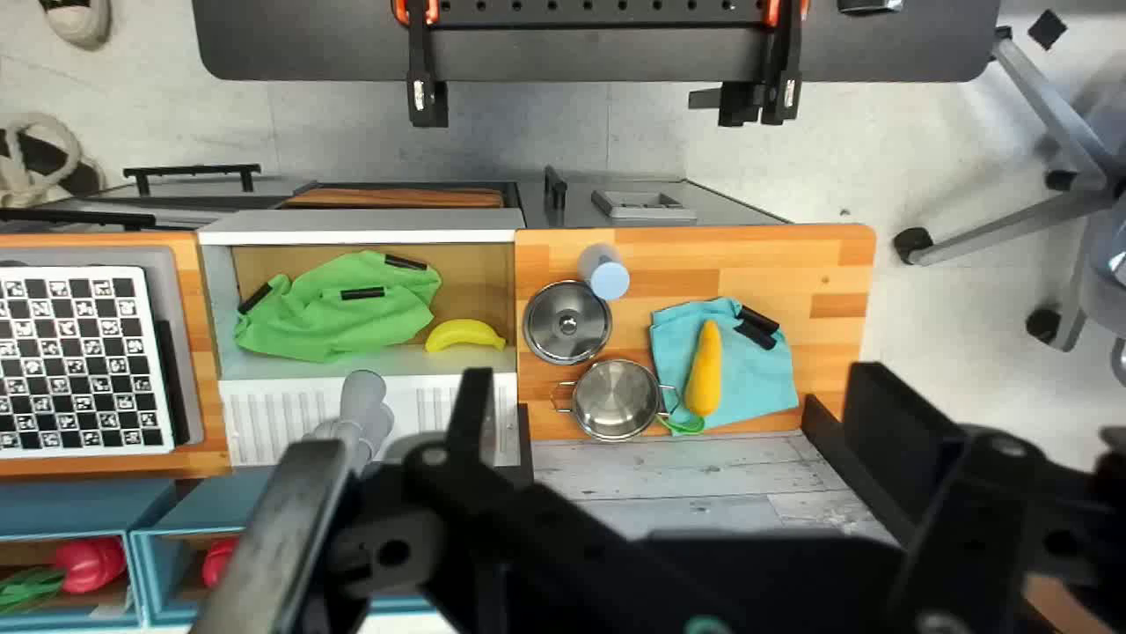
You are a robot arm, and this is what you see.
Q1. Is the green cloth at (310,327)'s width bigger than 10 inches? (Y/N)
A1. N.

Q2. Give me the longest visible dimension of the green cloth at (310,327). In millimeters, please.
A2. The physical length of the green cloth at (310,327) comes to roughly 245 millimeters.

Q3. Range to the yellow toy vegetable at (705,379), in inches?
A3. The yellow toy vegetable at (705,379) lies at roughly 27.0 inches from the camera.

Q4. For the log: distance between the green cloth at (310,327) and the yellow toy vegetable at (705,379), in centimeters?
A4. The real-world distance between the green cloth at (310,327) and the yellow toy vegetable at (705,379) is approximately 45.7 centimeters.

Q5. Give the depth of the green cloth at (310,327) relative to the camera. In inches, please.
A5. From where the picture was taken, the green cloth at (310,327) is about 29.9 inches away.

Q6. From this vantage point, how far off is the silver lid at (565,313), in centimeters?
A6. The silver lid at (565,313) is at a depth of 70.4 centimeters.

